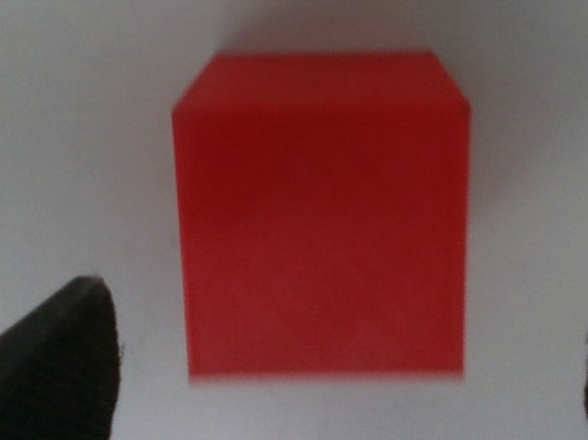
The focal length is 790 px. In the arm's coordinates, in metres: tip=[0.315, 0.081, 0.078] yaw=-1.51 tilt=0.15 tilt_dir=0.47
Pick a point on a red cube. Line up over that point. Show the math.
Red cube: at (324, 214)
Going straight down, the gripper lands at: (356, 271)
Error right in the image ~ -0.006 m
Error up in the image ~ 0.010 m
Image right, in the arm's axes = (cos(yaw), sin(yaw)) = (cos(-1.51), sin(-1.51)) = (0.061, -0.998)
Image up, in the arm's axes = (-sin(yaw), cos(yaw)) = (0.998, 0.061)
Move = error right * image right + error up * image up = -0.006 * (0.061, -0.998) + 0.010 * (0.998, 0.061) = (0.010, 0.007) m
New position = tip + move = (0.315, 0.081) + (0.010, 0.007) = (0.325, 0.088) m
Length of the move = sqrt(0.010**2 + 0.007**2) = 0.012 m
Lined up to begin with (within 0.02 m)? 0.012 < 0.02, so yes
